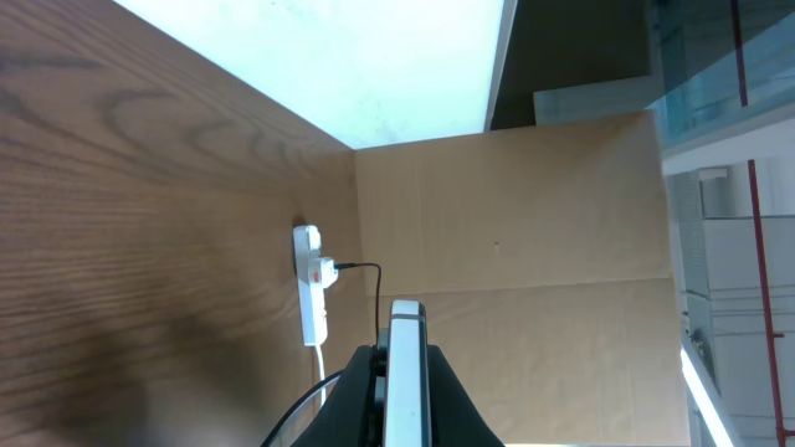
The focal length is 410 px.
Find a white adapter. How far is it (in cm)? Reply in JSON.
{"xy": [316, 272], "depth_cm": 66.9}
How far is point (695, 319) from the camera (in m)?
2.988
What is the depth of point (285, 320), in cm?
63.4
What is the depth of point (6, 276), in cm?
25.7
